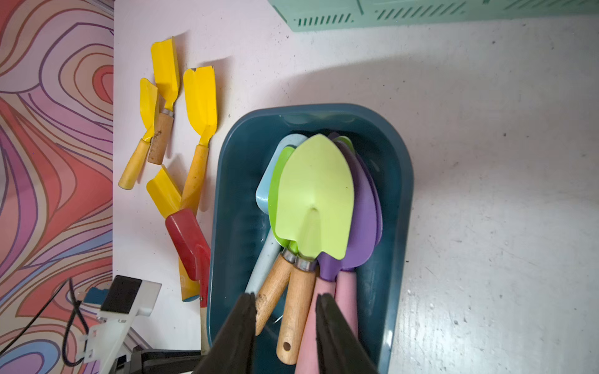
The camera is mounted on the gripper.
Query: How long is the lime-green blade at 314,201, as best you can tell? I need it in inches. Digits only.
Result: 4.0
